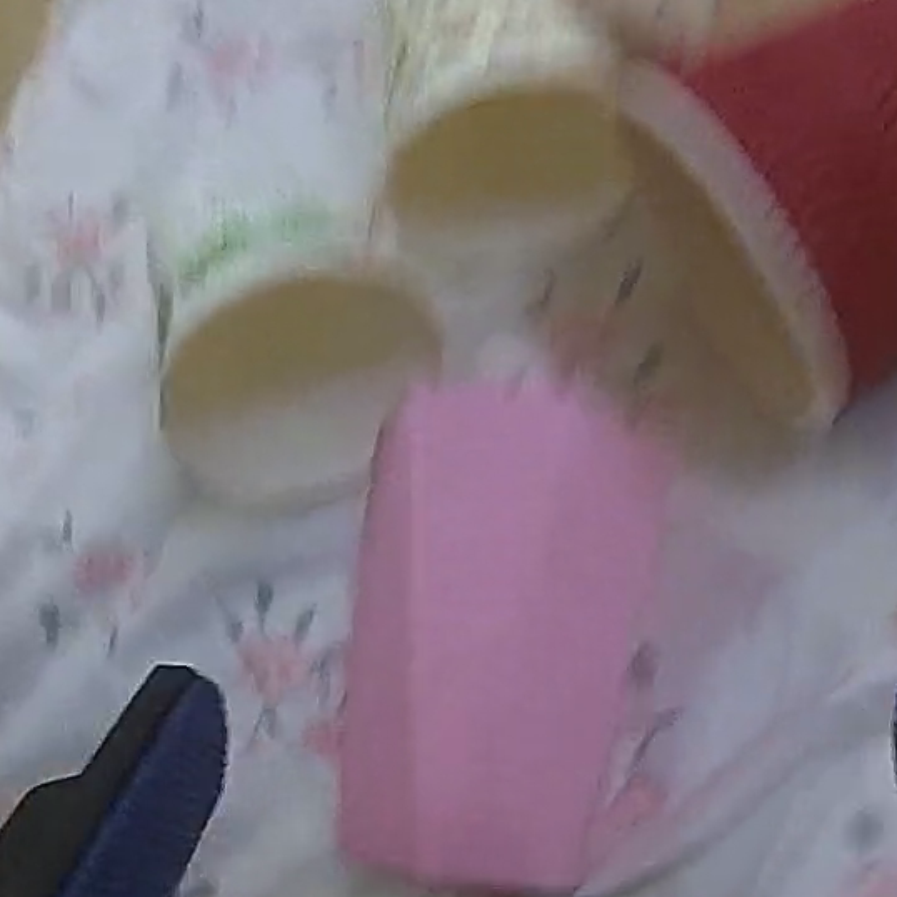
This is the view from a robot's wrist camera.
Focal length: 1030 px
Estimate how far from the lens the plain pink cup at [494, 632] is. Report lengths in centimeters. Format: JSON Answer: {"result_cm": 18.9}
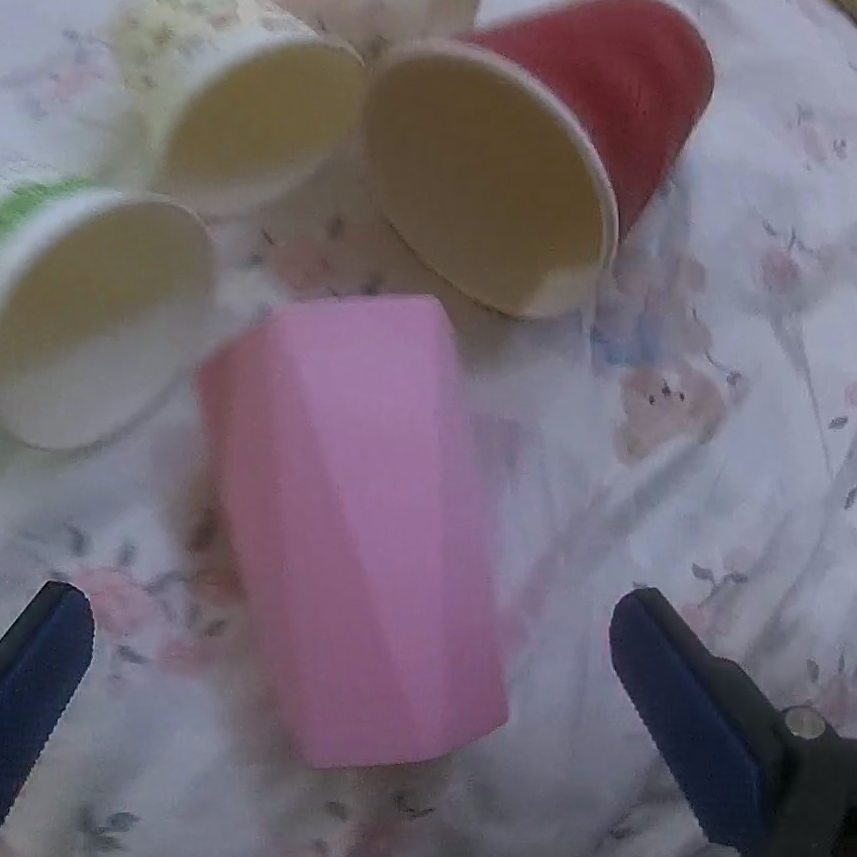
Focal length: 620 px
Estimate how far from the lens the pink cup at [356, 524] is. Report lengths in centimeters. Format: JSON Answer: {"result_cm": 11.6}
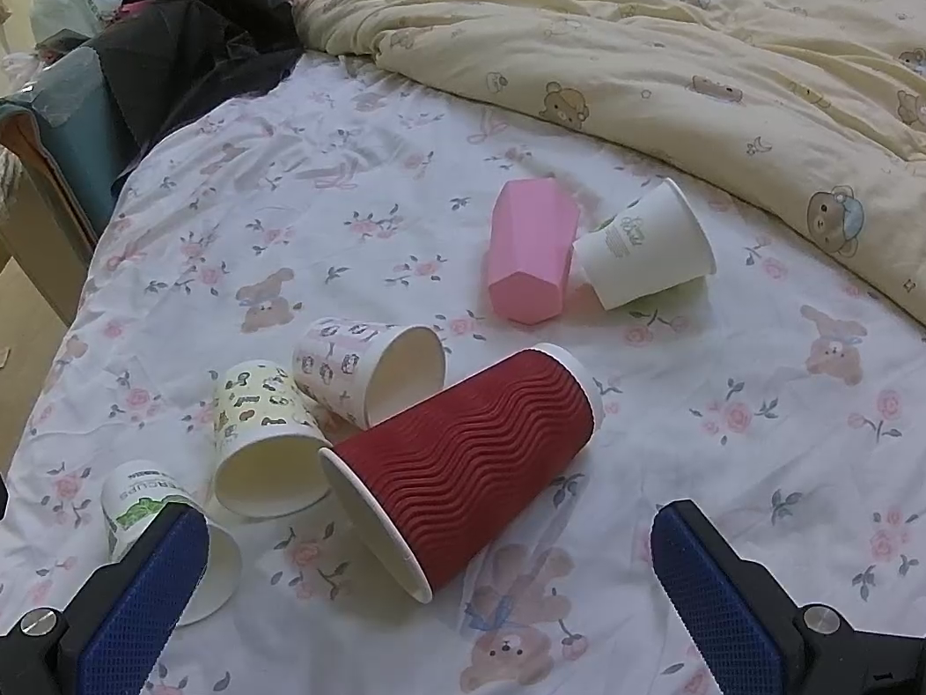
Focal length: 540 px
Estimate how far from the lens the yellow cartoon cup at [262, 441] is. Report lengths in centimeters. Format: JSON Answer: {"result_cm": 25.8}
